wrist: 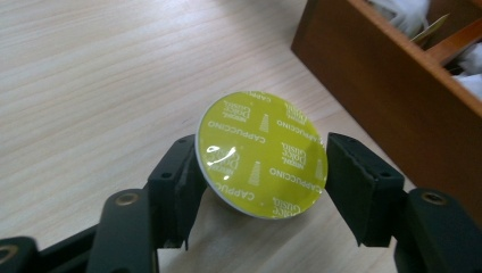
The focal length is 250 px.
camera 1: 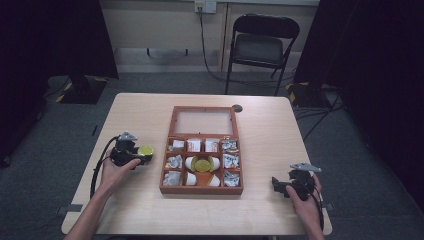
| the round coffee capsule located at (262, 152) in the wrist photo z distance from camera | 9 cm |
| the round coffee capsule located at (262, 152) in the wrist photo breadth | 5 cm |
